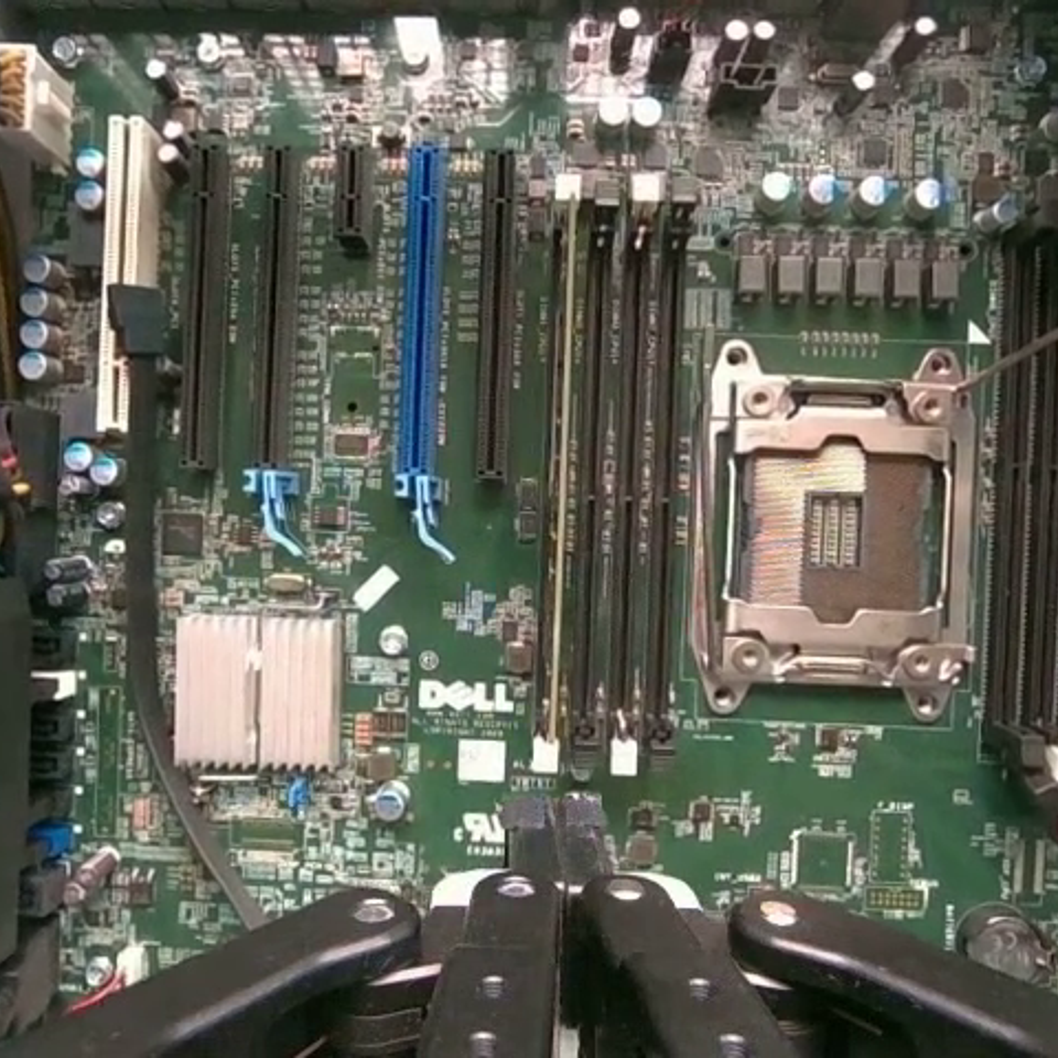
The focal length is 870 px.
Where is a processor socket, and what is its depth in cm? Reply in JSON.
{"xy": [832, 483], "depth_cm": 23.8}
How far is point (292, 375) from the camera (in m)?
0.24
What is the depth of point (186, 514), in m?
0.25
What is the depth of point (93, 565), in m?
0.25
